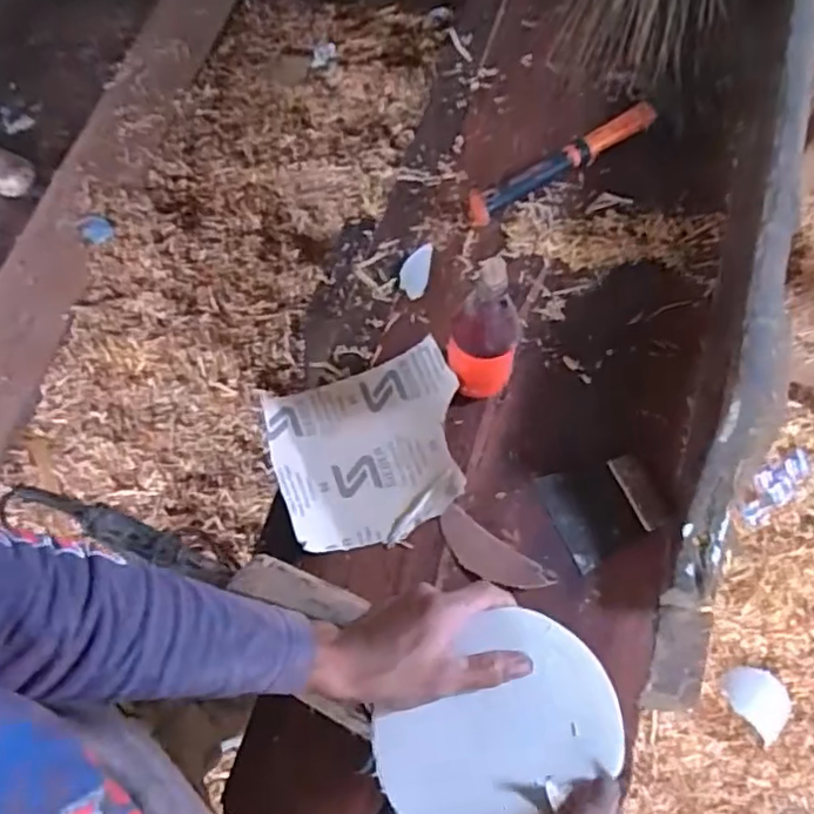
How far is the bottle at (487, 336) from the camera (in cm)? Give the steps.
Opposite edges: (502, 257), (470, 399)
Real size ≈ 14.3 cm
Size in the image = √((502 - 470)² + (399 - 257)²) = 146 px
Focal length ≈ 690 px
Depth = focal length × real size / size in the image = 690 × 14.3 / 146 = 67.6 cm
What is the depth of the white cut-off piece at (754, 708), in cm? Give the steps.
Opposite edges: (730, 669), (784, 730)
Real size ≈ 16.1 cm
Size in the image = √((784 - 730)² + (730 - 669)²) = 81 px
Depth = focal length × real size / size in the image = 690 × 16.1 / 81 = 137.1 cm
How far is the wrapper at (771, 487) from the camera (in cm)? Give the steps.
Opposite edges: (740, 515), (809, 462)
Real size ≈ 18.8 cm
Size in the image = √((809 - 740)² + (515 - 462)²) = 87 px
Depth = focal length × real size / size in the image = 690 × 18.8 / 87 = 149.1 cm
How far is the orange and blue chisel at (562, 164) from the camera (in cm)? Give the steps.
Opposite edges: (468, 214), (652, 106)
Real size ≈ 26.5 cm
Size in the image = √((652 - 468)² + (214 - 106)²) = 213 px
Depth = focal length × real size / size in the image = 690 × 26.5 / 213 = 85.8 cm
